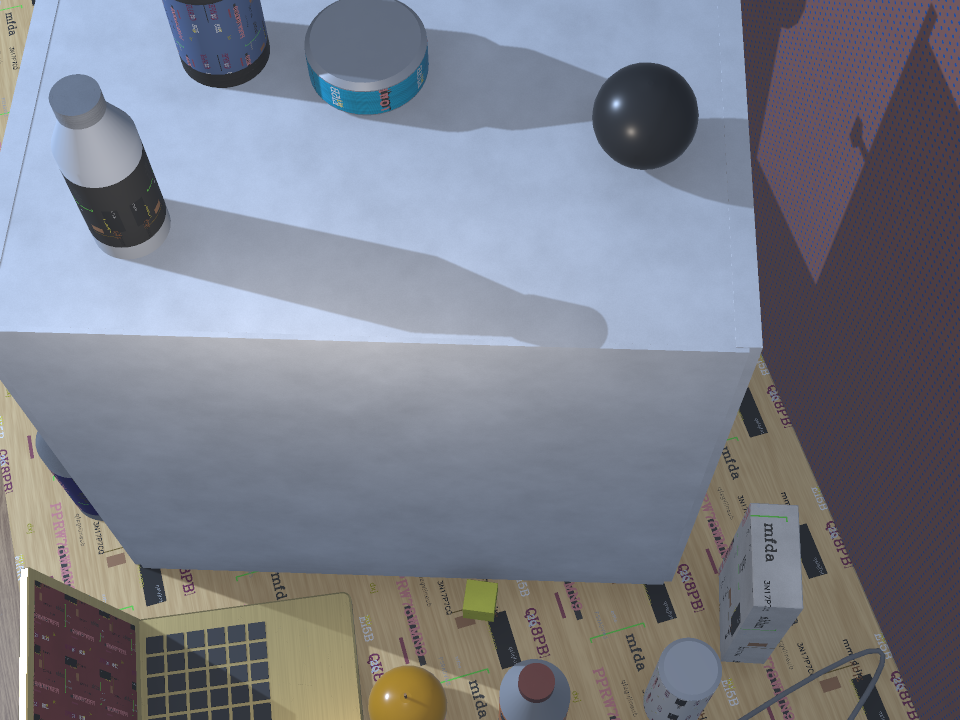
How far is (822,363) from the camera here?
5.267ft

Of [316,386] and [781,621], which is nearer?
[316,386]

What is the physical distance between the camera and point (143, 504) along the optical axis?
116.3 cm

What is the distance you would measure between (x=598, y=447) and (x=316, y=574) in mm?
411

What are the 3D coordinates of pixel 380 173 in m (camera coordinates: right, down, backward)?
(-0.068, -0.127, -0.936)

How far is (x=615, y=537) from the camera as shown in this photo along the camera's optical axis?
1.195 metres

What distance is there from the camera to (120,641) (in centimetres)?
124.1

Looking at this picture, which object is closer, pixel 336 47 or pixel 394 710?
pixel 336 47

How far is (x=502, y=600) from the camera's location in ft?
4.279

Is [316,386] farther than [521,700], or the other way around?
[521,700]

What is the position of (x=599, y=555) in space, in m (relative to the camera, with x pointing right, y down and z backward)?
(0.108, 0.177, -1.240)

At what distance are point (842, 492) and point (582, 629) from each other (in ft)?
1.655

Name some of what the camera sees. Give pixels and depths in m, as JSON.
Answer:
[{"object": "can", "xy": [682, 681], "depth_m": 1.134}]

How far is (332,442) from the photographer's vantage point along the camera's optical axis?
102.8cm

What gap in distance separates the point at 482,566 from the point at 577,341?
1.494 ft

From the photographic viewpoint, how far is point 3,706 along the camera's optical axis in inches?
75.04

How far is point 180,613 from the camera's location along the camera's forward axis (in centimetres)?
130.0

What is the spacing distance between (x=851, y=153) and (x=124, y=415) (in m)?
0.779
